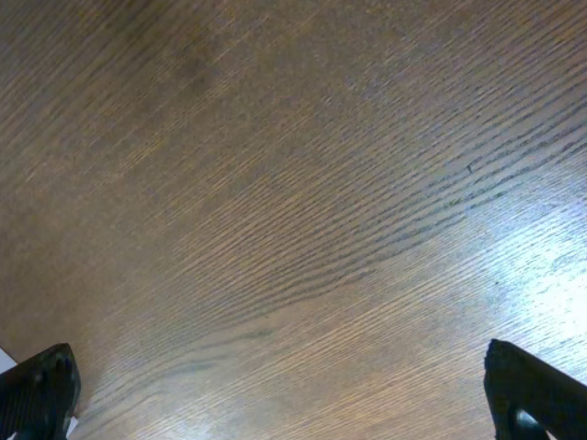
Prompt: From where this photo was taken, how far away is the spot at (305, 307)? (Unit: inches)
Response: 10.0 in

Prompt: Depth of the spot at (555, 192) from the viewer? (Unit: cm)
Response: 22.2 cm

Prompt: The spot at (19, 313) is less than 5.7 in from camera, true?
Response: no

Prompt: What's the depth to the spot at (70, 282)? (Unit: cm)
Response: 26.2 cm

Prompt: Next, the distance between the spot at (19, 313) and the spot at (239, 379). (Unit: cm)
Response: 16.3 cm

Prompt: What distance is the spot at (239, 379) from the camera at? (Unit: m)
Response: 0.277 m

